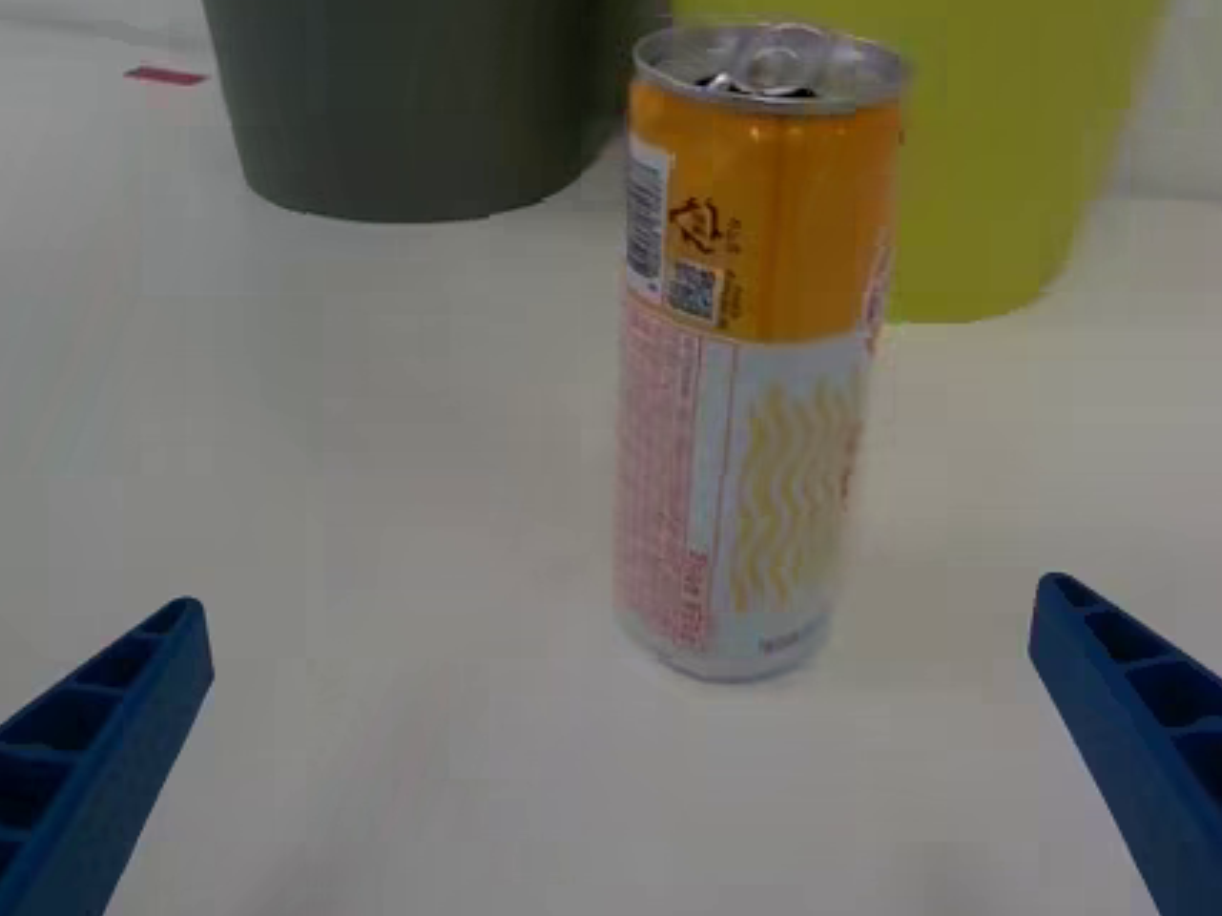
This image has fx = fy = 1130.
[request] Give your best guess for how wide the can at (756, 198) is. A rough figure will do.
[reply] roughly 5 cm
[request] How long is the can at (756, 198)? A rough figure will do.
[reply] roughly 14 cm
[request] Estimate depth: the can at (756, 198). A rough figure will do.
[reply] roughly 19 cm
